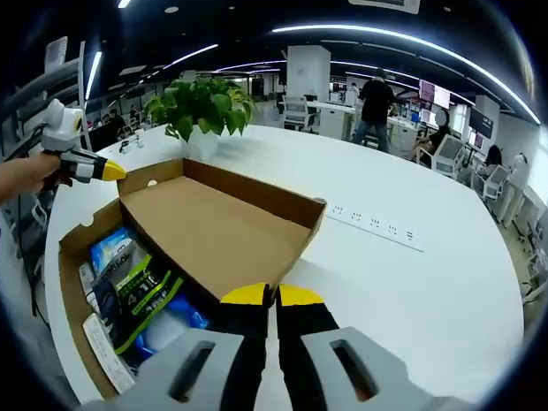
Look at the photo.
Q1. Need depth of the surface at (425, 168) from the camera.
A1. 634mm

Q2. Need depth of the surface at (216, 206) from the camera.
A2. 260mm

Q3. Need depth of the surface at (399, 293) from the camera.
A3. 205mm

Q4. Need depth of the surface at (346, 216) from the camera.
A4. 355mm

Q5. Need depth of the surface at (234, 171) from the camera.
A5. 520mm

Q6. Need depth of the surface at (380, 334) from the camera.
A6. 161mm

